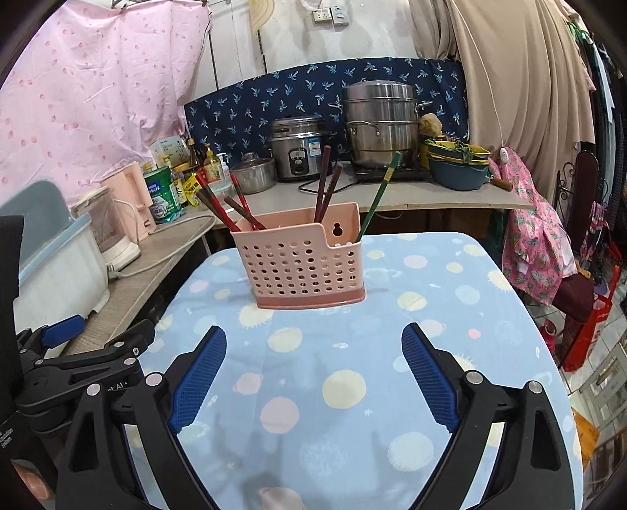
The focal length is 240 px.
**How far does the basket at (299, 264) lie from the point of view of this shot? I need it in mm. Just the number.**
349

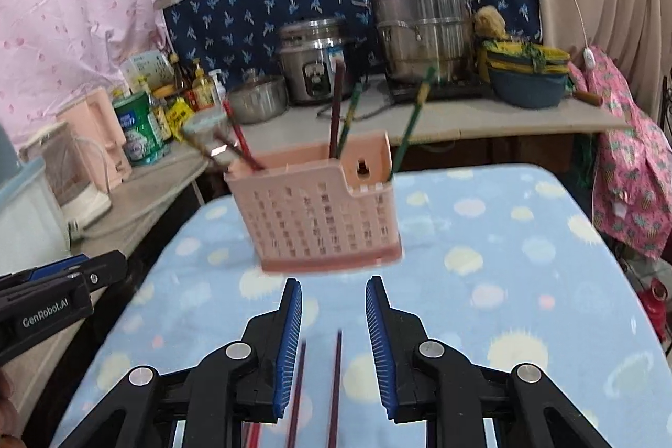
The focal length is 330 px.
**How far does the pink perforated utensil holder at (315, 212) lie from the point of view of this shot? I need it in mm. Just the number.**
358

